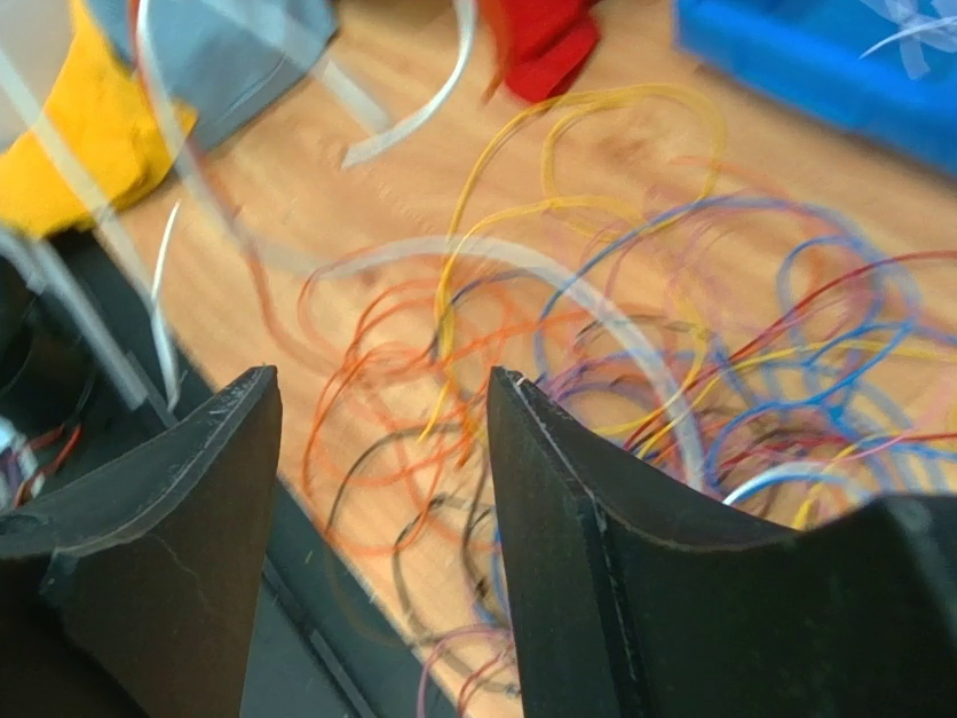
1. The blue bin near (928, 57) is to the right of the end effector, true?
Yes.
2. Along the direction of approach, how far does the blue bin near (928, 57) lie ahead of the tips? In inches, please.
Roughly 10.3 inches.
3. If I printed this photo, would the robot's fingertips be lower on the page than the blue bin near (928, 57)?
Yes.
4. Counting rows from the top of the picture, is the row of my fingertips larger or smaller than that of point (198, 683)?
Smaller.
